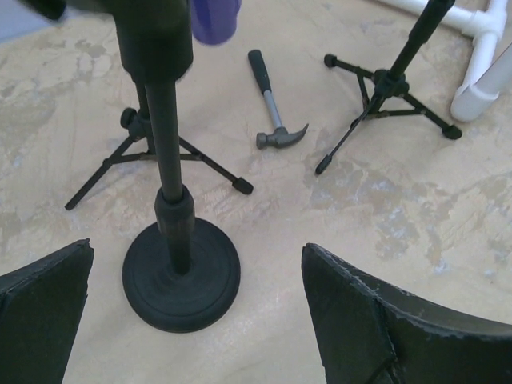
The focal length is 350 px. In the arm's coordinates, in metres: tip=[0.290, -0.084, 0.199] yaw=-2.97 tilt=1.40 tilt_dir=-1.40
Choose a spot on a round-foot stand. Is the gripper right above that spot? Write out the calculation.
Round-foot stand: pixel (181, 303)
Spot straight below the gripper: (201, 331)
Offset right in the image ≈ -0.018 m
Offset up in the image ≈ 0.020 m
Image right, in the arm's axes = (cos(yaw), sin(yaw)) = (cos(-2.97), sin(-2.97)) = (-0.985, -0.171)
Image up, in the arm's axes = (-sin(yaw), cos(yaw)) = (0.171, -0.985)
Move = offset right × image right + offset up × image up = -0.018 × (-0.985, -0.171) + 0.020 × (0.171, -0.985) = (0.021, -0.017) m
New position = tip + move = (0.290, -0.084) + (0.021, -0.017) = (0.311, -0.101) m
Length of the move = √(0.021² + (-0.017)²) = 0.027 m
Lined up (within 0.02 m)? 0.027 ≥ 0.02, so no
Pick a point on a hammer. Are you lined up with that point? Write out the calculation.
Hammer: pixel (279, 139)
Spot straight below the gripper: (201, 331)
Offset right in the image ≈ 0.086 m
Offset up in the image ≈ 0.205 m
Image right, in the arm's axes = (cos(yaw), sin(yaw)) = (cos(-2.97), sin(-2.97)) = (-0.985, -0.171)
Image up, in the arm's axes = (-sin(yaw), cos(yaw)) = (0.171, -0.985)
Move = offset right × image right + offset up × image up = 0.086 × (-0.985, -0.171) + 0.205 × (0.171, -0.985) = (-0.050, -0.217) m
New position = tip + move = (0.290, -0.084) + (-0.050, -0.217) = (0.240, -0.301) m
Length of the move = √((-0.050)² + (-0.217)²) = 0.223 m
Lined up (within 0.02 m)? 0.223 ≥ 0.02, so no
